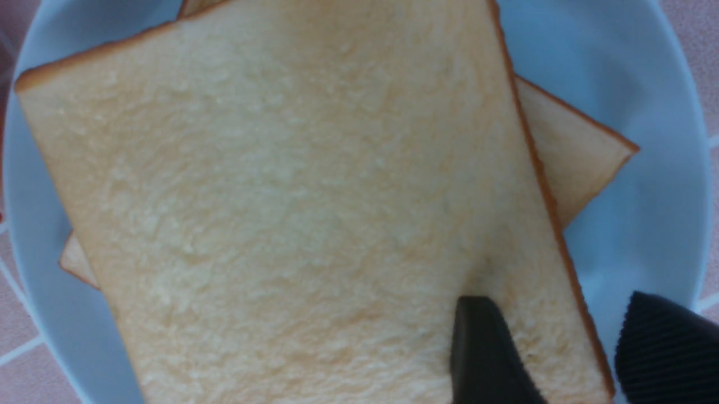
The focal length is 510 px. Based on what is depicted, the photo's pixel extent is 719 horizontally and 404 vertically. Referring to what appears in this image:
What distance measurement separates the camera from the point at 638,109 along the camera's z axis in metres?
0.143

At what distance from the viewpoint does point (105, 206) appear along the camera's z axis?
0.118 m

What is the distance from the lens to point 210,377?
122 millimetres

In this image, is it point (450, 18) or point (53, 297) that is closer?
point (450, 18)

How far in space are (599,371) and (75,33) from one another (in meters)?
0.151

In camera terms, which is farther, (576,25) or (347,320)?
(576,25)

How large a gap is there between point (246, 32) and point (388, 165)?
43mm

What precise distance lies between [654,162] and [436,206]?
0.074 metres

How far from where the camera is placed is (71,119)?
11.6 cm

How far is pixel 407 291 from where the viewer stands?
11.5 centimetres

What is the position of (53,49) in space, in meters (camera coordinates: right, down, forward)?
(-0.079, -0.040, 0.130)

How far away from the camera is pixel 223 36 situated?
0.367 ft

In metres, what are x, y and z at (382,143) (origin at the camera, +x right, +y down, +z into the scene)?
(0.004, -0.014, 0.112)

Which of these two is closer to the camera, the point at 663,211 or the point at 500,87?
the point at 500,87

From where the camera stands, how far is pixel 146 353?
0.123 meters

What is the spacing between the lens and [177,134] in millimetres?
115

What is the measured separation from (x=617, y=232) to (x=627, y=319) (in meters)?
0.044

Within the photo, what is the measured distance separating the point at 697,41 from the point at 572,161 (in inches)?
2.26

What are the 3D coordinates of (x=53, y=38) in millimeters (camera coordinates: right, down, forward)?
(-78, -43, 129)

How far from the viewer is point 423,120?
0.364 feet

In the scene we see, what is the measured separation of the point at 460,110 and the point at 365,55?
0.024m
